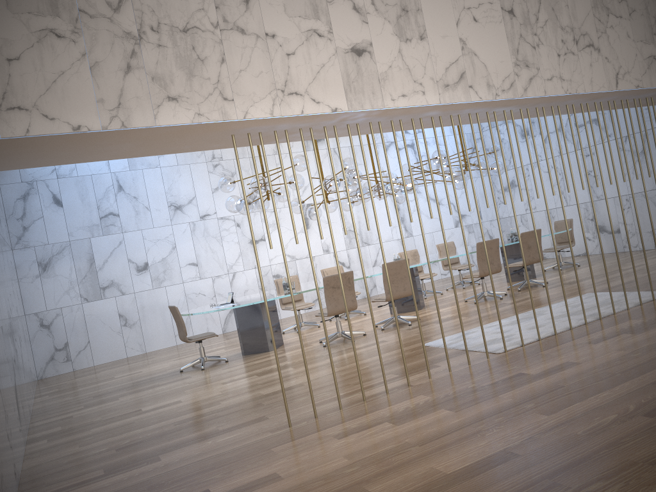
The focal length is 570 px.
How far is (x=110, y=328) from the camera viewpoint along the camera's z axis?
11.3m

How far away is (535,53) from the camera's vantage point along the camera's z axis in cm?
592

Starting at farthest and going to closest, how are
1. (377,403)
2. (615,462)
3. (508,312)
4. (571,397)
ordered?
(508,312) → (377,403) → (571,397) → (615,462)

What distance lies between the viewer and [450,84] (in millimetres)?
5382

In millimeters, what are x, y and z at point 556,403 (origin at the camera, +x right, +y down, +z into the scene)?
(1601, 1107, 3984)

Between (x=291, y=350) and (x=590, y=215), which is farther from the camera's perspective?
(x=590, y=215)

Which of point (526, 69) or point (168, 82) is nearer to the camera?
point (168, 82)

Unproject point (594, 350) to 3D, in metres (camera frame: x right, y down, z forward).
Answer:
(2.43, 0.95, 5.17)

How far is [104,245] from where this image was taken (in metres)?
11.4

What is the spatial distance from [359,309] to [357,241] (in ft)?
22.8

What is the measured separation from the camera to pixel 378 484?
3.25 metres

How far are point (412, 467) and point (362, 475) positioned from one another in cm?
30

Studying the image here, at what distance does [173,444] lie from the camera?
15.9 ft

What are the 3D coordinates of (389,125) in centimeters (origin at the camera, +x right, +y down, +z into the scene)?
(64, -124, 589)

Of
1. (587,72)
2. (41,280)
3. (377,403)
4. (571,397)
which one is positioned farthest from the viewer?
(41,280)

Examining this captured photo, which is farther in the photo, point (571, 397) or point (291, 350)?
point (291, 350)

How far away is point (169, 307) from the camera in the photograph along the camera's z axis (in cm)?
850

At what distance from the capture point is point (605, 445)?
317 centimetres

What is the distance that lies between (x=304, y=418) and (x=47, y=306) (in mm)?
7963

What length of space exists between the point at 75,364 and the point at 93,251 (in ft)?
7.29

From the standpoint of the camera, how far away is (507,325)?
6.93m

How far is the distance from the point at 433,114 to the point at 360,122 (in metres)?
0.82

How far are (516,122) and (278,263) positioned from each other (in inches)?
289
